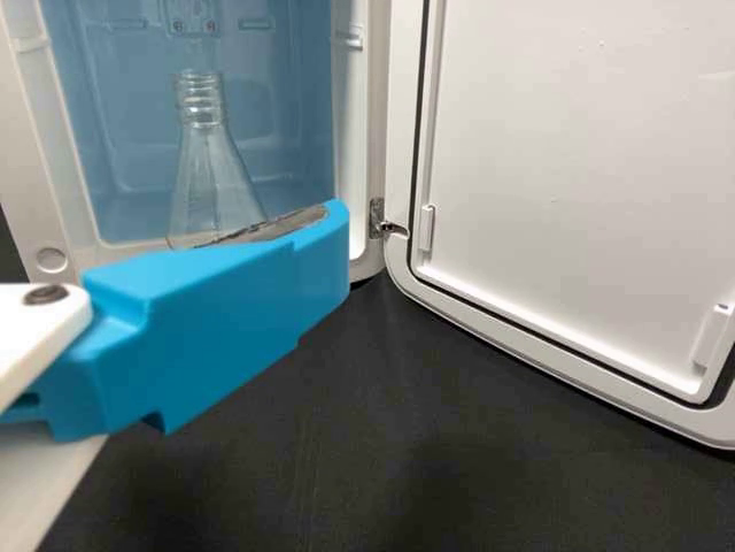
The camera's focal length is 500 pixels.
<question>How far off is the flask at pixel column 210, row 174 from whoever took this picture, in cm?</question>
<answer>37.4</answer>
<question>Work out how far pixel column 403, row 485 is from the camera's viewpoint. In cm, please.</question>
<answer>23.8</answer>
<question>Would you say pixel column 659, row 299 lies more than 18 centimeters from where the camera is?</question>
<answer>yep</answer>
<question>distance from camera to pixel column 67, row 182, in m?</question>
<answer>0.337</answer>
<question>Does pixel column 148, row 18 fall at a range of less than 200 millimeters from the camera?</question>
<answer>nope</answer>
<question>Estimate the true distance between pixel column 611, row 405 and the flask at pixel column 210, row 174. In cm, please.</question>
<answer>31.0</answer>
